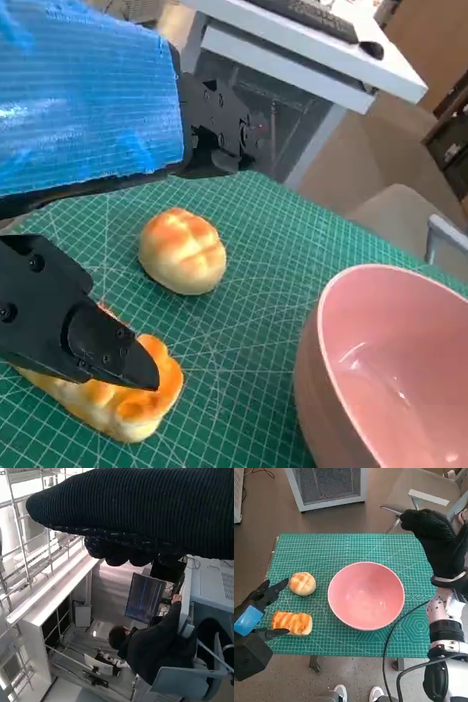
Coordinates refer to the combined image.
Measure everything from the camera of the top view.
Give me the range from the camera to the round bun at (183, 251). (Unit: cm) 30.6 centimeters.
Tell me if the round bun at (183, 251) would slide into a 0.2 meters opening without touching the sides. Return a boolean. True
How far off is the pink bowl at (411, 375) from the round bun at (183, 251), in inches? 8.8 inches.
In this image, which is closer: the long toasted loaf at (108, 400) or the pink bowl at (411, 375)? The long toasted loaf.
